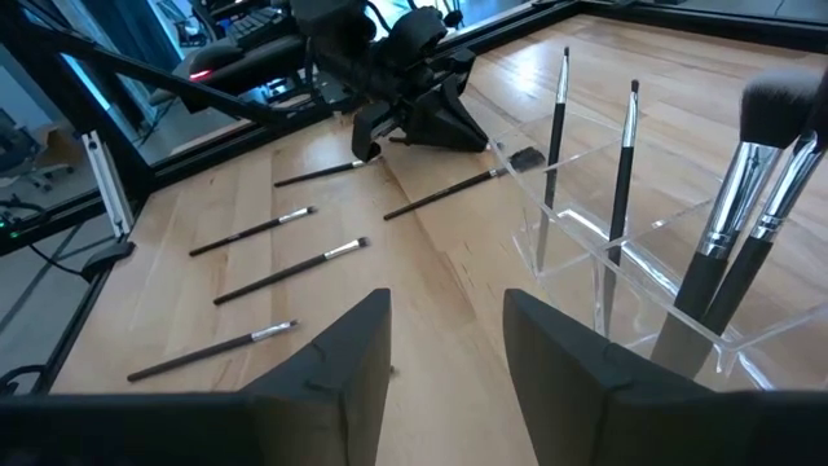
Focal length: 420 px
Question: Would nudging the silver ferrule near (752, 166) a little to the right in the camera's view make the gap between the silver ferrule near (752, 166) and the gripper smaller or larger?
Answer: larger

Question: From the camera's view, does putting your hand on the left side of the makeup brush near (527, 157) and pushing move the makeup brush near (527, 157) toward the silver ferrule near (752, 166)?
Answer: yes

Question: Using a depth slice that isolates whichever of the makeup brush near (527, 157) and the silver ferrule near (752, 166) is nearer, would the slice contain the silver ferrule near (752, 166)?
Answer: yes

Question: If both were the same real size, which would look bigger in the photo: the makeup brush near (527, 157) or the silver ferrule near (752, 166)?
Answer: the silver ferrule

